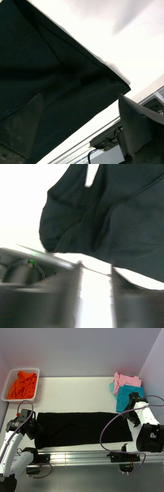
Input: What forward advance puts the fingertips level with the small white label at (x=91, y=176), in inches?
Output: 4.9 inches.
Input: Give the lateral move that would center the gripper on the small white label at (x=91, y=176). (Unit: inches)
Output: Left 0.4 inches.
